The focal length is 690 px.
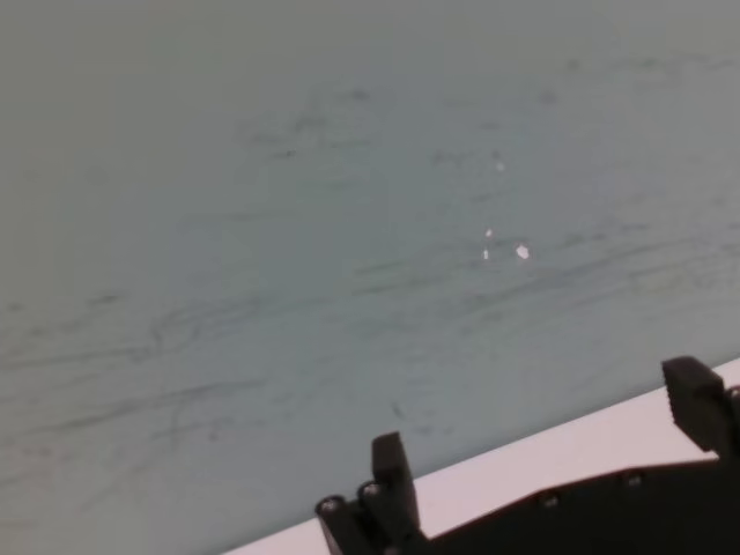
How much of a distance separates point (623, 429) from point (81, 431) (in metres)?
0.33

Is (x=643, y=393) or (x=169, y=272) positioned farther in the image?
(x=643, y=393)

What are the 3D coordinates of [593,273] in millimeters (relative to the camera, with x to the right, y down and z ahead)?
(146, -12, 472)

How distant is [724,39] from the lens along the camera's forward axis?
18.71 inches

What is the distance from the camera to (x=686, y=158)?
18.99 inches

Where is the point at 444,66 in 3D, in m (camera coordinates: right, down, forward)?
(0.039, -0.133, 0.414)

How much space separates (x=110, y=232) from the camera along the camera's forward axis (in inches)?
14.48

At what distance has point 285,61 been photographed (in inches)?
15.09

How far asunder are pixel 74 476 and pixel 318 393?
14.0 centimetres

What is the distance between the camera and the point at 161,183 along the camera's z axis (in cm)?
37.2

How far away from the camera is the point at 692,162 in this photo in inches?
19.06

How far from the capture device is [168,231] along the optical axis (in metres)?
0.38

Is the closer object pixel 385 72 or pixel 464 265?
pixel 385 72

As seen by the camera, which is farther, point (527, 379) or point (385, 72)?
point (527, 379)

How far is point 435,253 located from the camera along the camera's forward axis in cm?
43.1

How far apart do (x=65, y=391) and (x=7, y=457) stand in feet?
0.15

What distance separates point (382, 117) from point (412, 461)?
0.22 metres

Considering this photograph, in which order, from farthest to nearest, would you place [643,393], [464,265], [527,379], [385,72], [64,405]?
[643,393]
[527,379]
[464,265]
[385,72]
[64,405]

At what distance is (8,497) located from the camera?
1.221 ft

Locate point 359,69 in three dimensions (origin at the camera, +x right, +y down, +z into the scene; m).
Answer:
(-0.011, -0.126, 0.398)

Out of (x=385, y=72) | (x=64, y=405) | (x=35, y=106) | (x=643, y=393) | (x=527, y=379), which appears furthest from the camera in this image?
(x=643, y=393)

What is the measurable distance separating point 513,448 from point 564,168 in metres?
0.19

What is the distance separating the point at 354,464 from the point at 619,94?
293 millimetres
